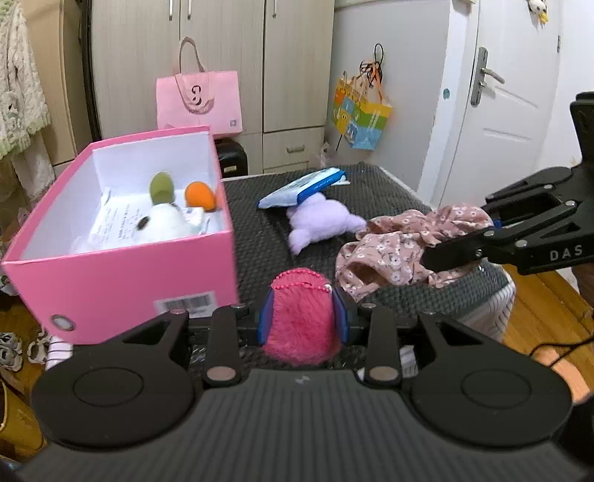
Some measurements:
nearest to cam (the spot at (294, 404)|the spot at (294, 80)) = The spot at (294, 404)
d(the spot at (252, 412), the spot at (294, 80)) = 130 cm
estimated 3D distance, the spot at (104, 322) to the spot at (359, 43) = 126 cm
